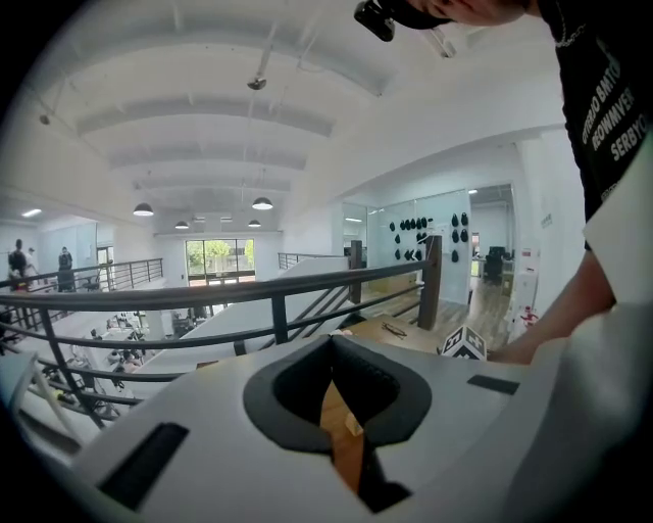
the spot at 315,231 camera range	422 centimeters
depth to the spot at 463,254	265 centimeters
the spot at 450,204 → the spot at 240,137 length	503 centimeters
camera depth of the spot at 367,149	220 centimeters
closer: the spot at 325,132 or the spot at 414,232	The spot at 325,132
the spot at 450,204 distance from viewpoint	278 centimeters
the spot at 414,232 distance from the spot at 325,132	321 centimeters
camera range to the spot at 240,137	274 centimeters
